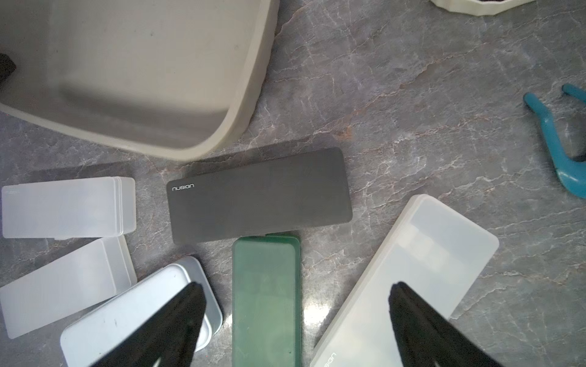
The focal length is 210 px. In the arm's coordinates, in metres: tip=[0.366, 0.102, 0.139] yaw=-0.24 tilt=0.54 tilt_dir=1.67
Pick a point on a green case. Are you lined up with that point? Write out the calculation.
Green case: at (266, 302)
Where the gripper would land: (318, 235)
Gap right in the image ≈ -0.048 m
Gap up in the image ≈ -0.057 m
Image right, in the arm's axes = (cos(yaw), sin(yaw)) = (cos(-0.24), sin(-0.24)) = (0.971, -0.238)
Image up, in the arm's axes = (-sin(yaw), cos(yaw)) = (0.238, 0.971)
Move = gap right × image right + gap up × image up = -0.048 × (0.971, -0.238) + (-0.057) × (0.238, 0.971) = (-0.060, -0.044) m
Target = tip + move = (0.366, 0.102) + (-0.060, -0.044) = (0.306, 0.058) m
Distance to move = √((-0.060)² + (-0.044)²) = 0.074 m
Lined up (within 0.02 m)? 0.074 ≥ 0.02, so no
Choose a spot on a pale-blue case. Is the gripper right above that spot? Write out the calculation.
Pale-blue case: at (136, 311)
Where the gripper would land: (318, 235)
Gap right in the image ≈ -0.194 m
Gap up in the image ≈ -0.079 m
Image right, in the arm's axes = (cos(yaw), sin(yaw)) = (cos(-0.24), sin(-0.24)) = (0.971, -0.238)
Image up, in the arm's axes = (-sin(yaw), cos(yaw)) = (0.238, 0.971)
Move = gap right × image right + gap up × image up = -0.194 × (0.971, -0.238) + (-0.079) × (0.238, 0.971) = (-0.207, -0.031) m
Target = tip + move = (0.366, 0.102) + (-0.207, -0.031) = (0.159, 0.071) m
Distance to move = √((-0.207)² + (-0.031)²) = 0.209 m
Lined up (within 0.02 m)? 0.209 ≥ 0.02, so no
